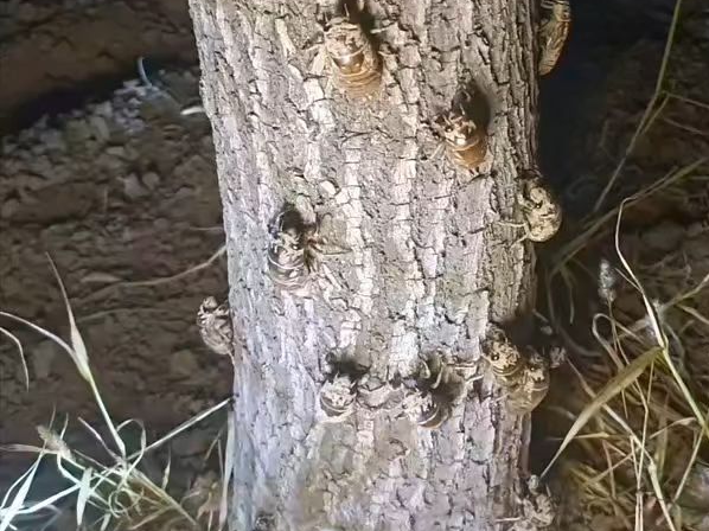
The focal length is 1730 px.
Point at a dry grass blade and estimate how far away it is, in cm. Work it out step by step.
Location: (605, 400)
Edges: (543, 475), (657, 346)
Apparent size = sqrt((657 - 543)^2 + (475 - 346)^2) = 172 px
Actual size: about 6.2 cm
Distance from the camera = focal length * actual size / apparent size = 1730 * 6.2 / 172 = 62.4 cm
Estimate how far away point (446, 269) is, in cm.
49.2
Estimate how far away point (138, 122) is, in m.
0.854
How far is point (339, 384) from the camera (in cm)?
50.2
